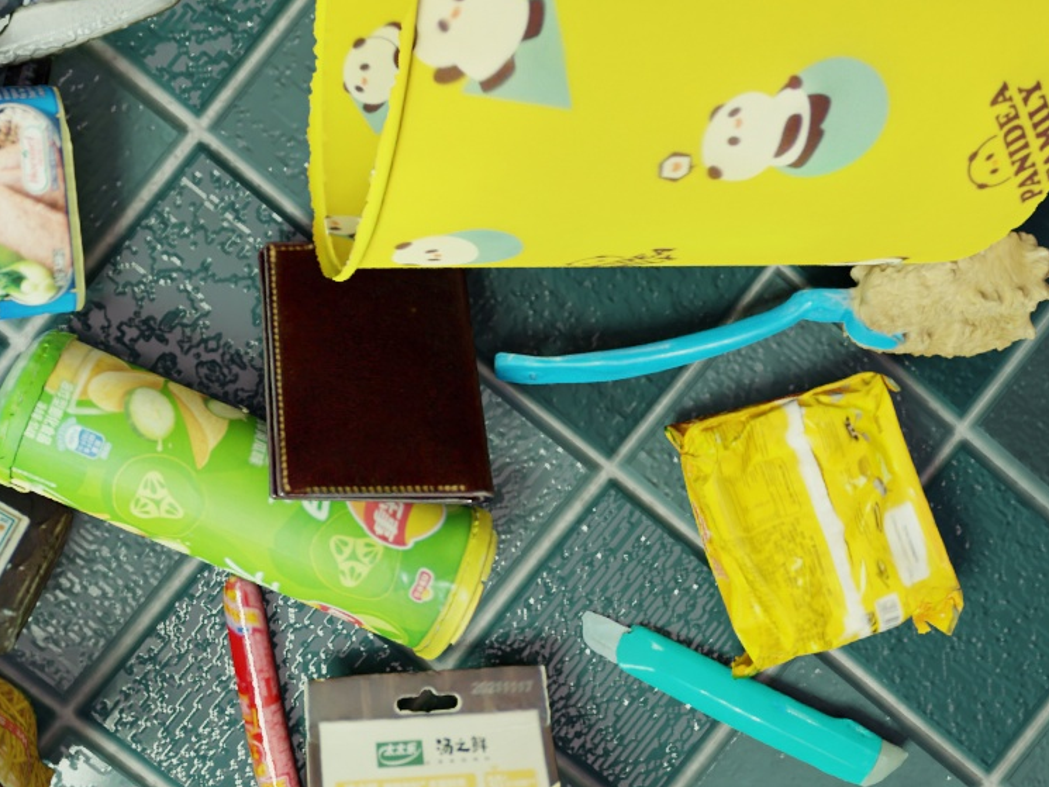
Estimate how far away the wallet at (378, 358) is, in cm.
56.1
